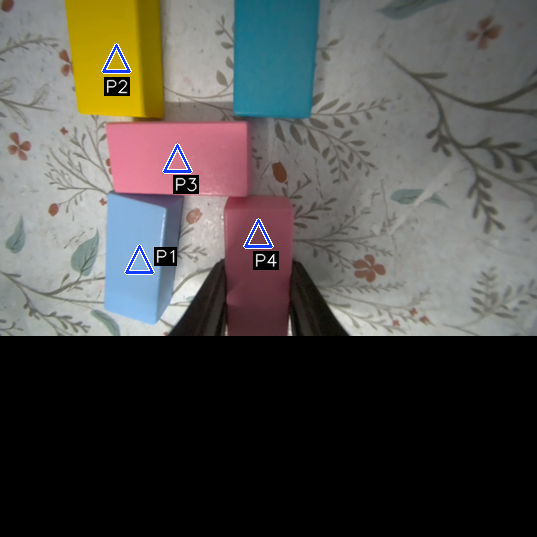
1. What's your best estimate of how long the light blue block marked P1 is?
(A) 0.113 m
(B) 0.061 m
B
